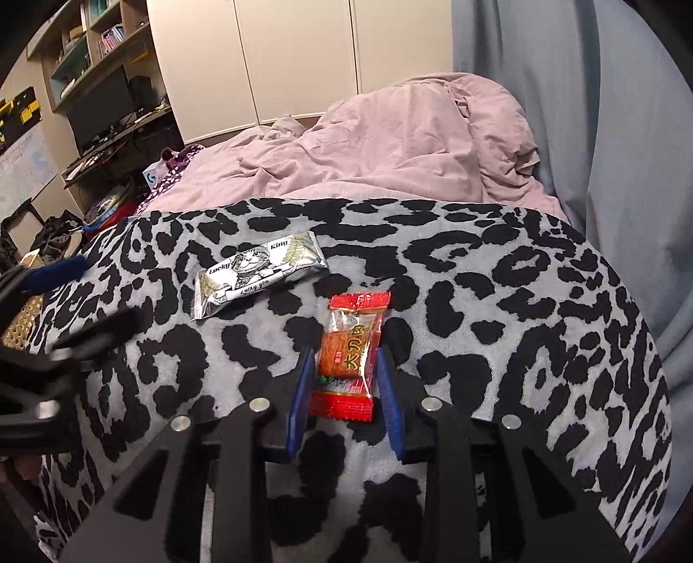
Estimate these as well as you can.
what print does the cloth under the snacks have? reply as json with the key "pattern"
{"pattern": "leopard print"}
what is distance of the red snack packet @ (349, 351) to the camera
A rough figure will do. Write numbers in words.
Thirteen centimetres
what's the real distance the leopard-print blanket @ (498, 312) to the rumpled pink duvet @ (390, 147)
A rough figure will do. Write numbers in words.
Fifty-four centimetres
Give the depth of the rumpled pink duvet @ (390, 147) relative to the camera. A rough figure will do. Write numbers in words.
Fifty-six centimetres
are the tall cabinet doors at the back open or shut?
the cabinet doors are shut.
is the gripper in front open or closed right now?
open, jaws apart
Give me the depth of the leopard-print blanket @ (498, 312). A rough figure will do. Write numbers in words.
Fourteen centimetres
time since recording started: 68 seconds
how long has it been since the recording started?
68 seconds
